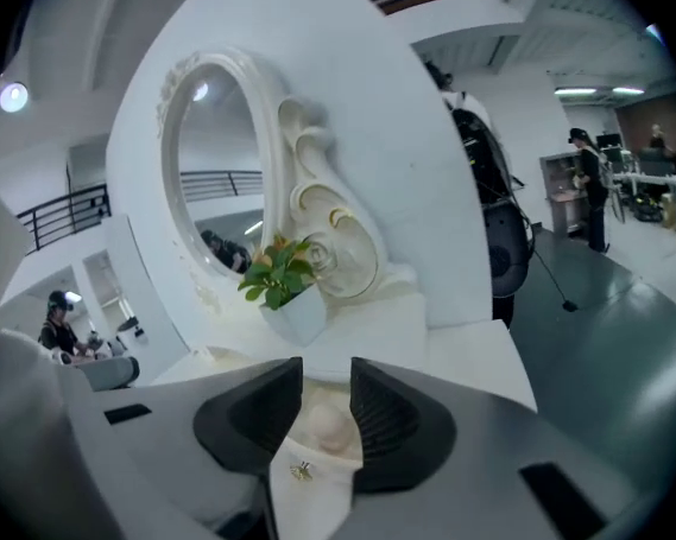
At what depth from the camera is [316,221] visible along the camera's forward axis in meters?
0.260

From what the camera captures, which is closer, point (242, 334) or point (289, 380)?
point (289, 380)

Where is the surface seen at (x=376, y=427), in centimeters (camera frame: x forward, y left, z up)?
(7.5, -2.1, -8.3)

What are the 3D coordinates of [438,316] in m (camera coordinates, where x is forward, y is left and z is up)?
(0.269, -0.167, -0.076)

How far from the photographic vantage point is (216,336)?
1.275 ft

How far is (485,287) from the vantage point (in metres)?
0.232

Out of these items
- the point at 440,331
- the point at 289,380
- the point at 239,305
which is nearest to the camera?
the point at 289,380

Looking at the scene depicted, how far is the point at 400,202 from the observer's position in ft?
0.754

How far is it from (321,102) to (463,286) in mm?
348

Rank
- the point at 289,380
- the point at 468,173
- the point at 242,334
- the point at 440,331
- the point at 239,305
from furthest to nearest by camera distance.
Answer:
1. the point at 239,305
2. the point at 242,334
3. the point at 440,331
4. the point at 468,173
5. the point at 289,380

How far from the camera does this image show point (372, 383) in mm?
80

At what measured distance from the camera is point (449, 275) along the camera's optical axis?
0.801 ft

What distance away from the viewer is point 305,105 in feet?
0.622

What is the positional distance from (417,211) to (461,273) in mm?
114

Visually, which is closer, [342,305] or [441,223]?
[441,223]

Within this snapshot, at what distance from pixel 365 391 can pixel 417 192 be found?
234 millimetres

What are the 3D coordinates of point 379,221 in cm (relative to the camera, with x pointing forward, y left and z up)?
(25.0, -6.1, 7.0)

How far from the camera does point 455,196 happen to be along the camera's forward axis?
8.05 inches

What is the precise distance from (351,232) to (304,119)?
17.4cm

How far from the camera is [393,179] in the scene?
0.726 feet

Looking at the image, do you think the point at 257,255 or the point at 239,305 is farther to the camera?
the point at 239,305

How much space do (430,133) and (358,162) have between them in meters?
0.105

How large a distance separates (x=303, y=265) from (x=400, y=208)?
15.4 cm
